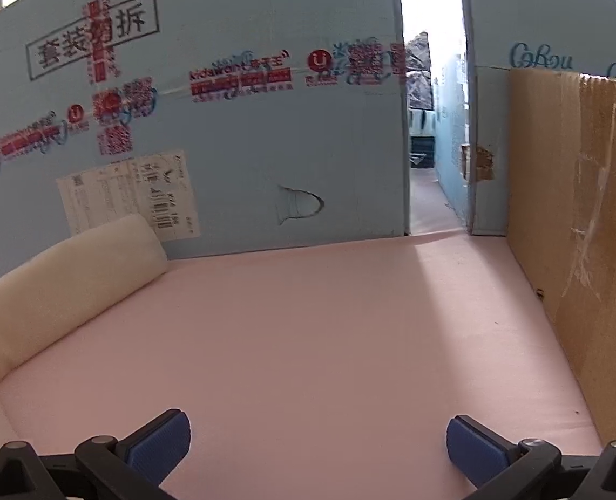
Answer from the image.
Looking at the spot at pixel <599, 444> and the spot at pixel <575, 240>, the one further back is the spot at pixel <575, 240>.
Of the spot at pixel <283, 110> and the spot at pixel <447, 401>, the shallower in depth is the spot at pixel <447, 401>.
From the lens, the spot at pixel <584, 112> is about 139 millimetres away.
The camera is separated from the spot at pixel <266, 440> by 155 millimetres.
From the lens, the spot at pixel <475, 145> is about 285 millimetres away.
